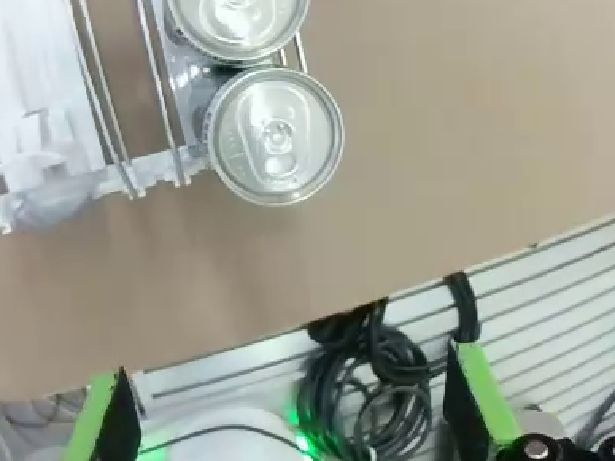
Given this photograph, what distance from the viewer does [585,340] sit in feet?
2.203

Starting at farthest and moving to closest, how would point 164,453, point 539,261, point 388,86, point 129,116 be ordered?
point 539,261 > point 164,453 > point 388,86 > point 129,116

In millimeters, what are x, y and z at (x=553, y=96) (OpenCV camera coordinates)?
(193, -103, 412)

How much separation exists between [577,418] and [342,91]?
59.9cm

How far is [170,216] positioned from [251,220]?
54mm

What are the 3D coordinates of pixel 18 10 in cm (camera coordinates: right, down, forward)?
(-17.4, -13.3, 30.0)

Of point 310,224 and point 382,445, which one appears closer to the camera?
point 310,224

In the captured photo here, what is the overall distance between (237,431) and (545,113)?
0.393m

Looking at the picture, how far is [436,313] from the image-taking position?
1.971 feet

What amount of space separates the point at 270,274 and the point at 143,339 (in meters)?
0.099

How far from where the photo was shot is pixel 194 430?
527mm

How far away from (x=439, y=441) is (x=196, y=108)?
0.486 metres

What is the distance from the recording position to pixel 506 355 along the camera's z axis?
2.095ft

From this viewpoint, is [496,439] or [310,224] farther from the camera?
[310,224]

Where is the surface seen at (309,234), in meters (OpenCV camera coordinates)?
(0.001, 0.003, 0.391)

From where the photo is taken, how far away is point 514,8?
1.265 ft

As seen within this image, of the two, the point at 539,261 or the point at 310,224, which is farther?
the point at 539,261

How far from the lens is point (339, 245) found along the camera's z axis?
1.309ft

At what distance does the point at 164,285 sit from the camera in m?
0.375

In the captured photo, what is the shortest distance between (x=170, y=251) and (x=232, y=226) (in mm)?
44

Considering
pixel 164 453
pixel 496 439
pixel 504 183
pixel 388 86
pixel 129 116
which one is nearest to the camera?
pixel 496 439

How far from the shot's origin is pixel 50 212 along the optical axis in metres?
0.297

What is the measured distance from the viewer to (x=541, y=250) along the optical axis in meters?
0.614
